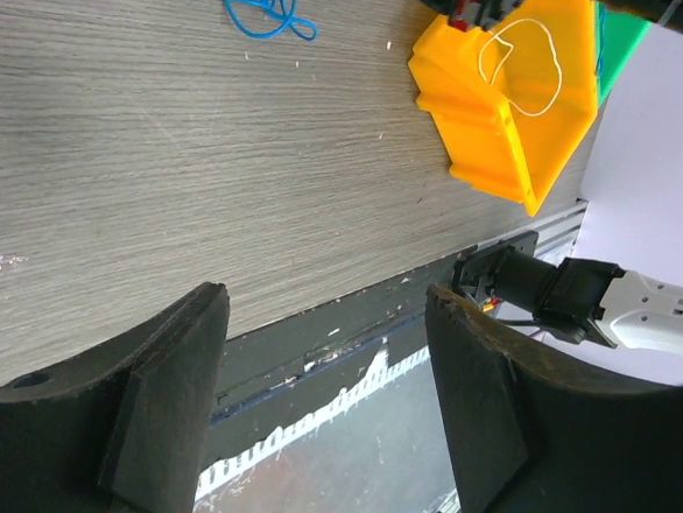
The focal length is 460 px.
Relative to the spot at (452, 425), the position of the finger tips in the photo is higher.
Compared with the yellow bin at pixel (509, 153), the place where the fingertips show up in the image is lower.
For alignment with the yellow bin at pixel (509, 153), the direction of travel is right.
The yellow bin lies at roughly 32 cm from the camera.
